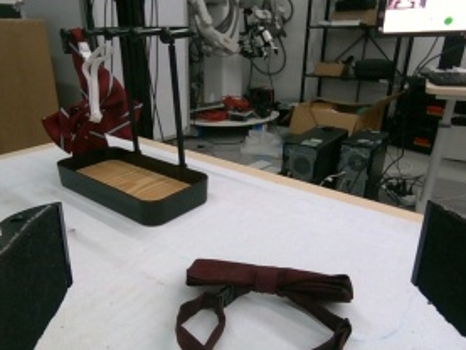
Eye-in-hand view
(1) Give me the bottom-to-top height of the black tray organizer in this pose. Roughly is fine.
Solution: Its top is 0.03 meters up.
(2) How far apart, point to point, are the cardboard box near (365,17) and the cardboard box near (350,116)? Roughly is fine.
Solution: Straight line: 0.87 meters.
